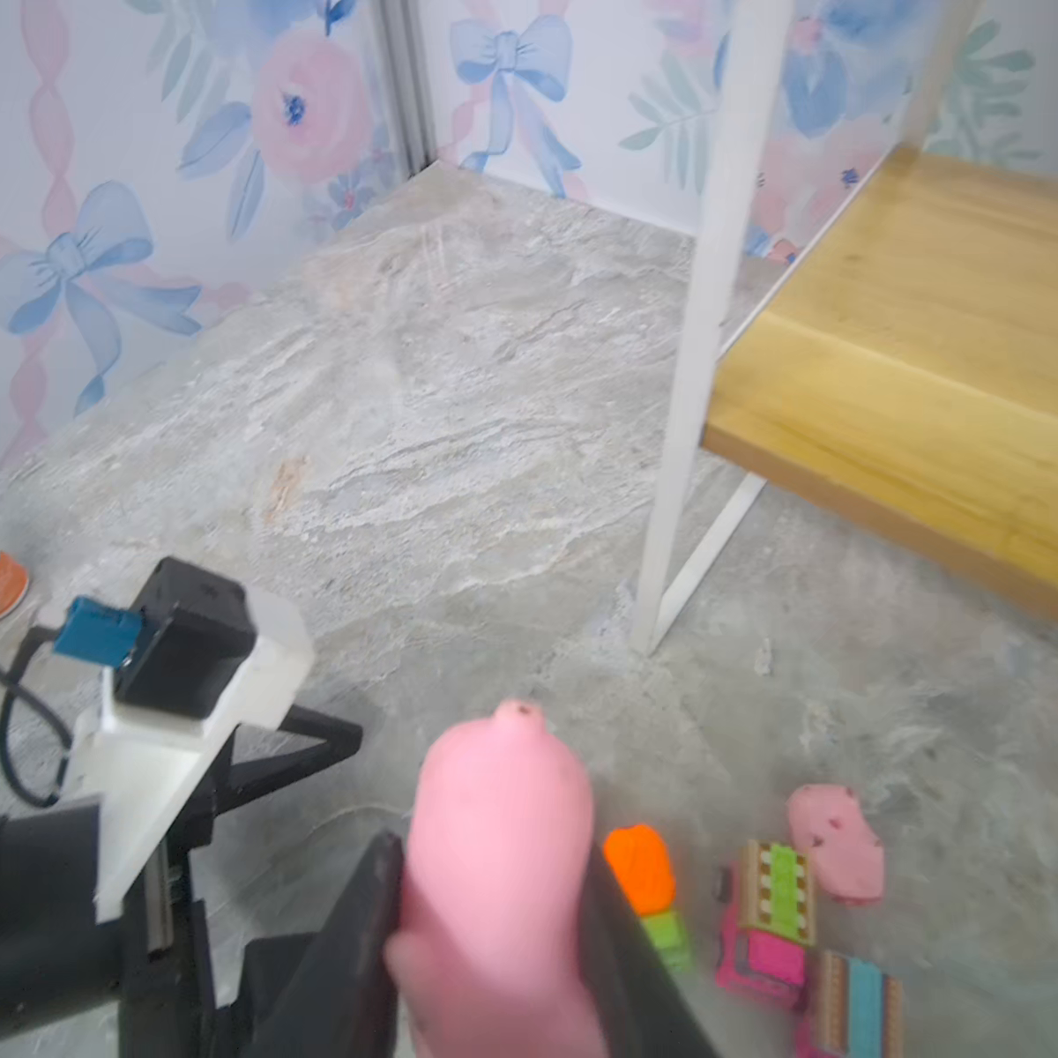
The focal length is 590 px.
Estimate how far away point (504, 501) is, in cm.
39.0
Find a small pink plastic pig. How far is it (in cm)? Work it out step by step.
Pixel: (484, 967)
Opposite edges: (404, 887), (582, 878)
Size in the image = sqrt((582 - 404)^2 + (887 - 878)^2) = 178 px
Actual size: about 2.4 cm
Distance from the camera = focal length * actual size / size in the image = 590 * 2.4 / 178 = 8.0 cm
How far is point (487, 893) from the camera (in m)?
0.07
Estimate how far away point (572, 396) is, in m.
0.44
